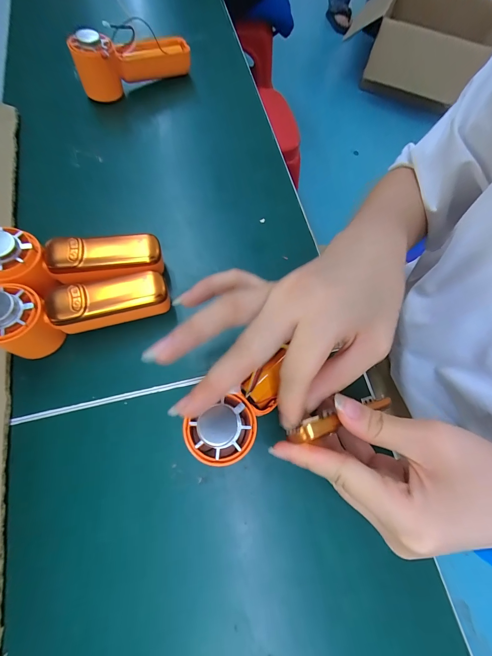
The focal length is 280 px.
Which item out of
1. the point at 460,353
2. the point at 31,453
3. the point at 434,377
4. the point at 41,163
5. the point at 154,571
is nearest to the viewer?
the point at 154,571

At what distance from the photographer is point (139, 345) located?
0.23 m

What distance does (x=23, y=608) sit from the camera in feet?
0.56

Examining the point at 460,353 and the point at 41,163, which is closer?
the point at 460,353

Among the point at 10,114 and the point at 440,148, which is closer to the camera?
the point at 440,148

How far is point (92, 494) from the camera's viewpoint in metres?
0.19

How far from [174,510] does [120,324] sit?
14.2 cm

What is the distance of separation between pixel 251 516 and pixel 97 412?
13.5cm

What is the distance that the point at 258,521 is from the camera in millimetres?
191

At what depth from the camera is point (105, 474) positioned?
19.7cm

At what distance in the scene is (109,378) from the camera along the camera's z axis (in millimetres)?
220

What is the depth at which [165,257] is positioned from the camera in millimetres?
265

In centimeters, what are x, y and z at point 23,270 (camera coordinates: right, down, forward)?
(-16.0, -4.1, 20.1)

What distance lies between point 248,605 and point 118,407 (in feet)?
0.51

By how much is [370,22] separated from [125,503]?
2.05 metres

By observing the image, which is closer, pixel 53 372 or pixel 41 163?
pixel 53 372

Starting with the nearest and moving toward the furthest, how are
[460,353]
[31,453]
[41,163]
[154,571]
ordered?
[154,571] < [31,453] < [460,353] < [41,163]

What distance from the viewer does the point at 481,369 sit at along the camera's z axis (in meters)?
0.21

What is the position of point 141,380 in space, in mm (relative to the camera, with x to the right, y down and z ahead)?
(-83, 42, 222)

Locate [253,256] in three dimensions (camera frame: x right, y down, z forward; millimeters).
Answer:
(7, -68, 267)

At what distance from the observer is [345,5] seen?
1.66m

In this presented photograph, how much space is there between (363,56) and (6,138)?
179.0cm

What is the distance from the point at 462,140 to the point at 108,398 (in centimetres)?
33.2
